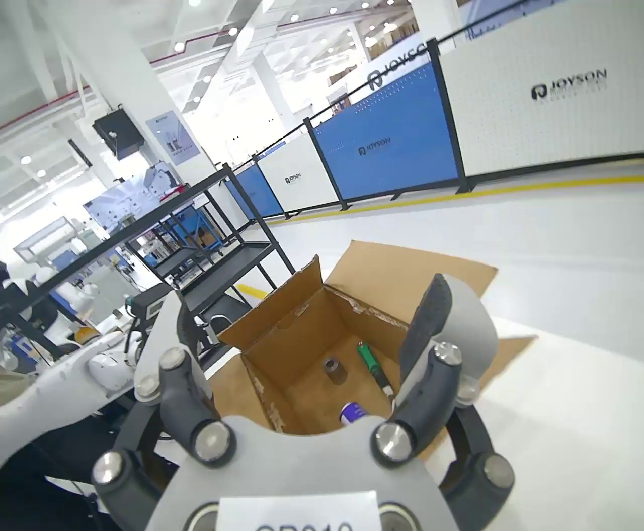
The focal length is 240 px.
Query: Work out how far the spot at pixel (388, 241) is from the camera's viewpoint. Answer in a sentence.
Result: From the viewpoint of this photo, the spot at pixel (388, 241) is 2079 mm away.
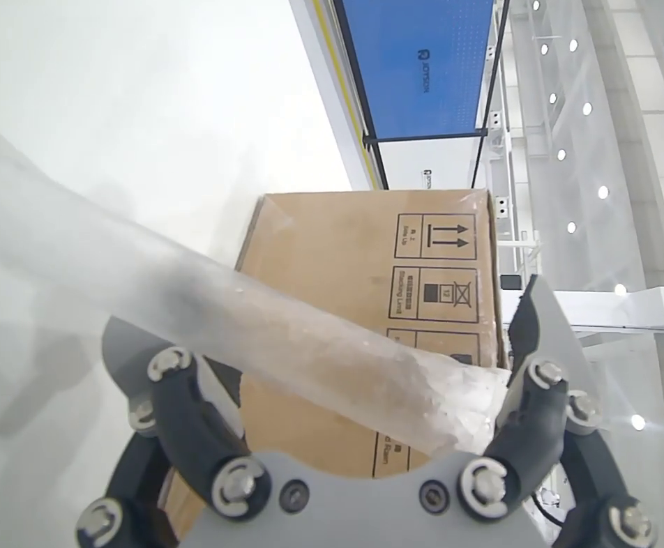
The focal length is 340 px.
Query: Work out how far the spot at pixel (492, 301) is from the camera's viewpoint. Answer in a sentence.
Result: From the viewpoint of this photo, the spot at pixel (492, 301) is 176 mm away.
